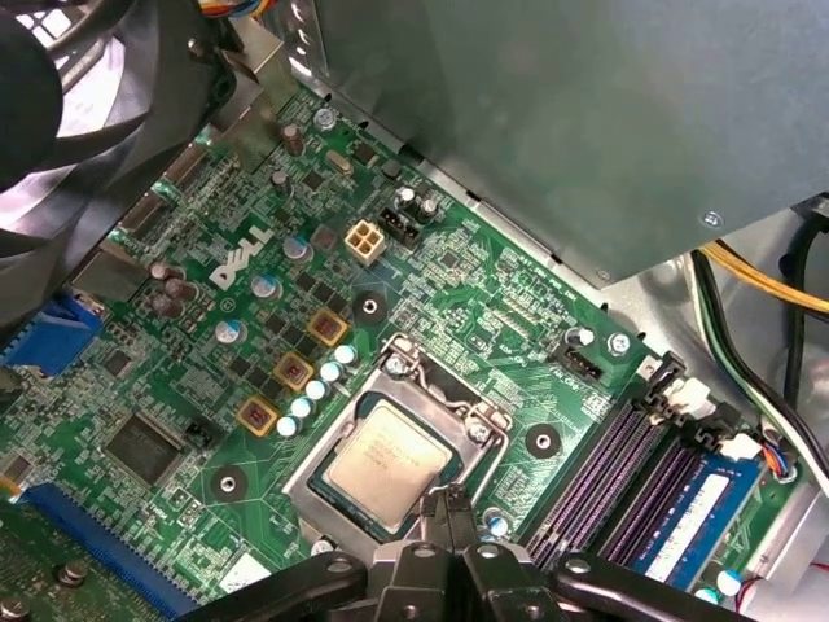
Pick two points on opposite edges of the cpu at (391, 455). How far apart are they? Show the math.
Actual span ≈ 3.2 cm
Endpoints: (355, 503), (416, 425)
Apparent span = √((416 - 355)² + (503 - 425)²) = 99 px
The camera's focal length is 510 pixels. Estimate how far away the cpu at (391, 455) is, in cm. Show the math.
Depth = focal length · actual span / apparent span = 510 · 3.2 / 99 = 16.5 cm
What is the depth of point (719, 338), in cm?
17.6
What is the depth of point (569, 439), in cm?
17.8
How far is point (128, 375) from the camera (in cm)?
17.3
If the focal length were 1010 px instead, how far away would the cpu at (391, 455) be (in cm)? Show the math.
Depth = focal length · actual span / apparent span = 1010 · 3.2 / 99 = 32.6 cm
